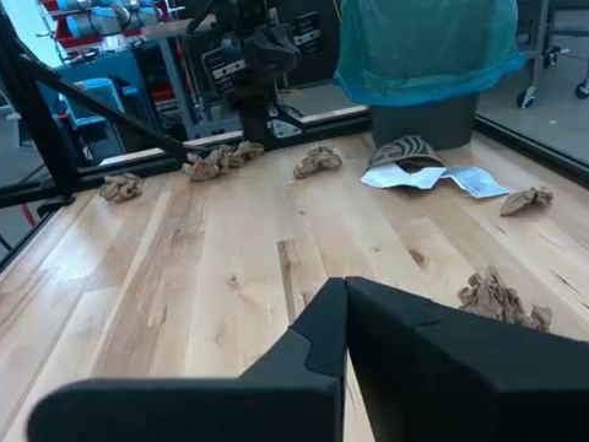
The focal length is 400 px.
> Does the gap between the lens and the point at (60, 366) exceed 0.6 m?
No
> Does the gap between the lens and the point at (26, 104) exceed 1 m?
No
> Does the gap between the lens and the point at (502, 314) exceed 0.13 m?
Yes
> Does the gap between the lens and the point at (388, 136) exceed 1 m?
No
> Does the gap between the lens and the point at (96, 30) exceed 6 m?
No
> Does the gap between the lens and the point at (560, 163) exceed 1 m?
No
